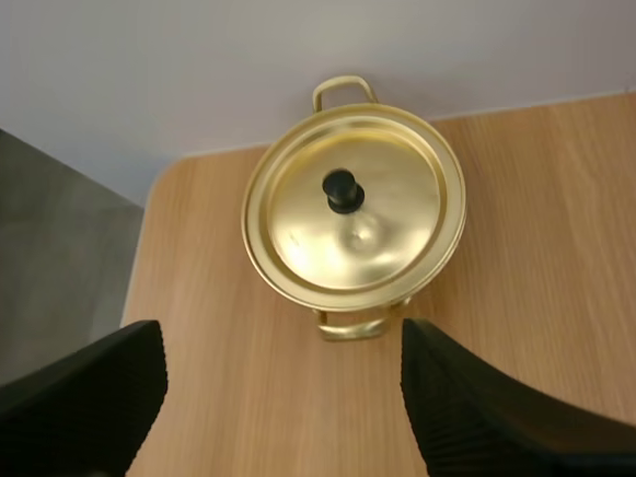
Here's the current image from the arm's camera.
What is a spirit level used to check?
A spirit level is used to check whether a surface is perfectly horizontal or vertical.
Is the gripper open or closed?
It is open.
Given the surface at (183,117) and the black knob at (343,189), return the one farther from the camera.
The surface at (183,117).
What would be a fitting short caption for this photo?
A robot's-eye view of cookware on a wooden table.
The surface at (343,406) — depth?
339 mm.
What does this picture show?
A lidded, gold-coloured metal pot sits on a wooden surface against a pale wall, with two dark gripper fingers reaching in from the bottom of the view.
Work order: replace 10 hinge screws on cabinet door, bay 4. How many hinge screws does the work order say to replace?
The work order says to replace 10 hinge screws.
